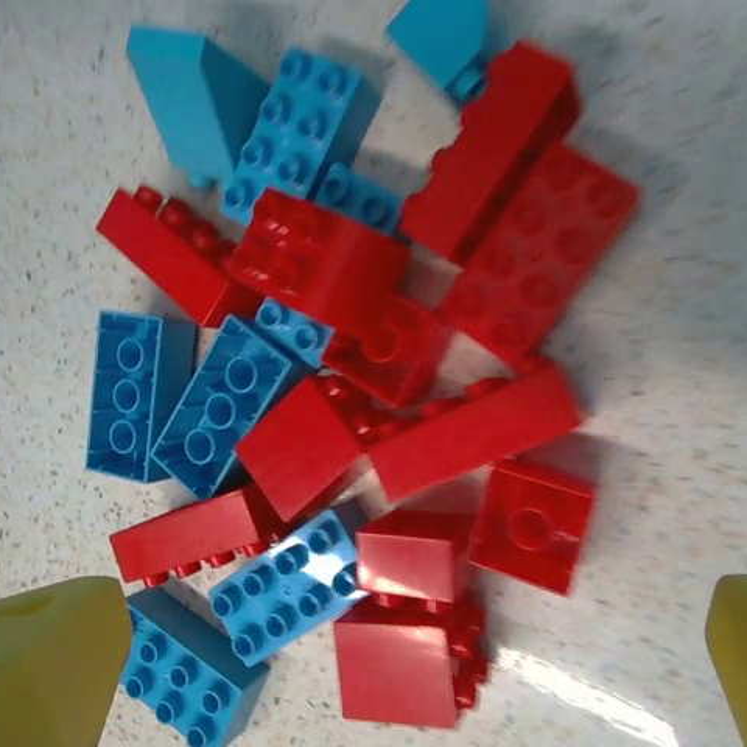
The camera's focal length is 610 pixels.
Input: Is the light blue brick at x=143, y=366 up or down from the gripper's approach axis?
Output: down
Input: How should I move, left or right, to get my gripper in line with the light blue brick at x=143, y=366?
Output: left
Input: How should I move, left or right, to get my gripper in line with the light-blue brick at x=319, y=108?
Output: left
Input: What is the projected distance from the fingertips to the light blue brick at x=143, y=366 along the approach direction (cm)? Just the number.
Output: 14.1
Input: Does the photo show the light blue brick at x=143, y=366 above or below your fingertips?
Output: above
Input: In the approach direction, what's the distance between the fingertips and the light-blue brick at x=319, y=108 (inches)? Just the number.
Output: 6.3
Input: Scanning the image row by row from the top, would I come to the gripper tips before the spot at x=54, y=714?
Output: yes
